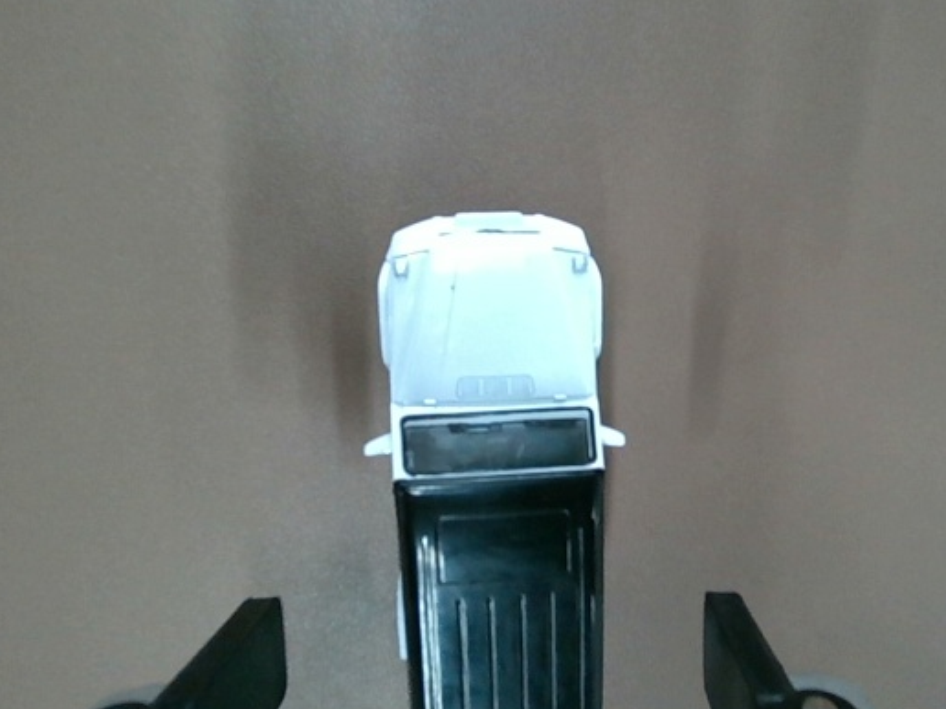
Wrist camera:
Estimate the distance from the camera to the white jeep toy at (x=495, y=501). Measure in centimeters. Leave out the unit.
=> 14.6
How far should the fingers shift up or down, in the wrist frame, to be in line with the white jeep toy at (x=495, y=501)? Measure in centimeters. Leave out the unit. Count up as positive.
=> +3.1
